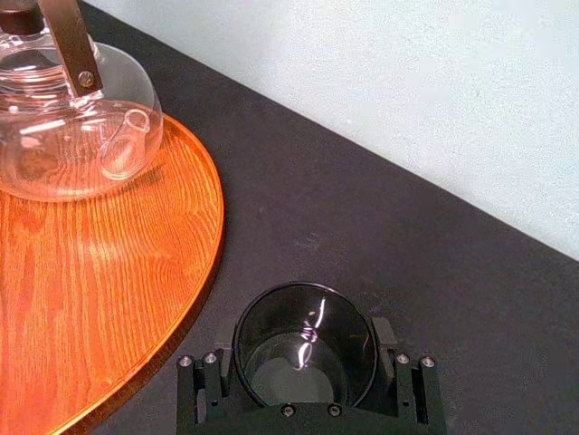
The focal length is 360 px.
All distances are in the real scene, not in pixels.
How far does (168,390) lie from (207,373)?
0.215 feet

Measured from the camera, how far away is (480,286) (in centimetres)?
26.0

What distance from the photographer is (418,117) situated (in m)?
0.308

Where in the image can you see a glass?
(298, 381)

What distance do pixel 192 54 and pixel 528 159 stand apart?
15.51 inches

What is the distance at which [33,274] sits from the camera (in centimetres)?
23.3

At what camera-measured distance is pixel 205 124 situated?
0.364m

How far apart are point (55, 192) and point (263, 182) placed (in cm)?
15.7

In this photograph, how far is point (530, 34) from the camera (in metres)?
0.229

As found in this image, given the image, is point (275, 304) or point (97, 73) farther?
point (97, 73)

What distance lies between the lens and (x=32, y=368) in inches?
7.69

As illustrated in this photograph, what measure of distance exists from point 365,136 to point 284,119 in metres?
0.090

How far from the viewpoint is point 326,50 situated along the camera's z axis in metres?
0.327

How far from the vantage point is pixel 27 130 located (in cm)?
22.7

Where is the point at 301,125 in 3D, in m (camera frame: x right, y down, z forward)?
(0.011, -0.103, 0.377)

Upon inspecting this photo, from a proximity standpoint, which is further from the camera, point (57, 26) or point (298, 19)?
point (298, 19)

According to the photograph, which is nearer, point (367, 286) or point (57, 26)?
point (57, 26)

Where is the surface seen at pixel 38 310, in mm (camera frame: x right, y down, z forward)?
(-156, 54, 217)
